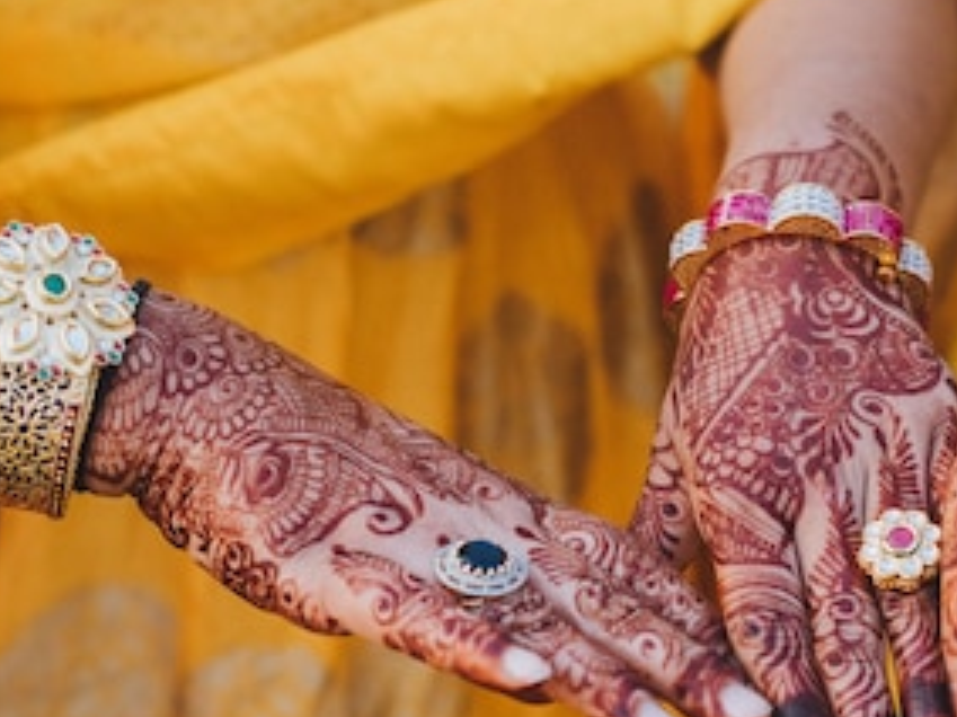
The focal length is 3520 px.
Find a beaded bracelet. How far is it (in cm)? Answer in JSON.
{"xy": [35, 360], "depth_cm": 79.5}
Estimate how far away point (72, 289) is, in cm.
80.5
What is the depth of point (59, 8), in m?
0.923
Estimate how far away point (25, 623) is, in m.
0.950
